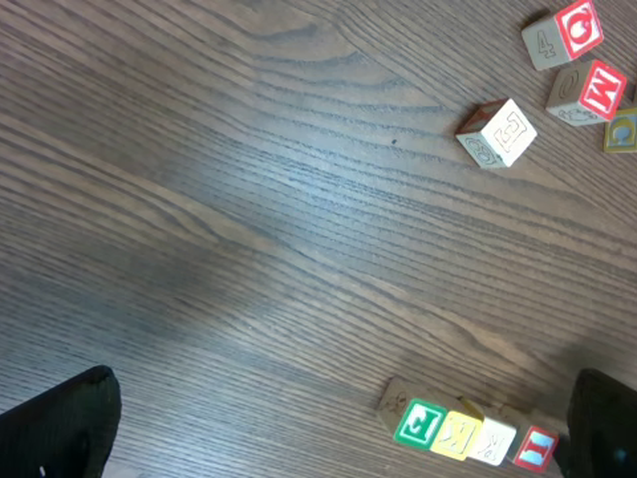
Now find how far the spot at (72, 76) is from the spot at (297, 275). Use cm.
16.0 centimeters.
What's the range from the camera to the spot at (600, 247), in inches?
12.7 inches.
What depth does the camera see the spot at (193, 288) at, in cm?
25.3 centimeters.
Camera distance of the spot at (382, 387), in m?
0.293 meters.
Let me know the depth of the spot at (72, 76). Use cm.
22.3 centimeters.
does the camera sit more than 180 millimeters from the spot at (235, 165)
Yep.
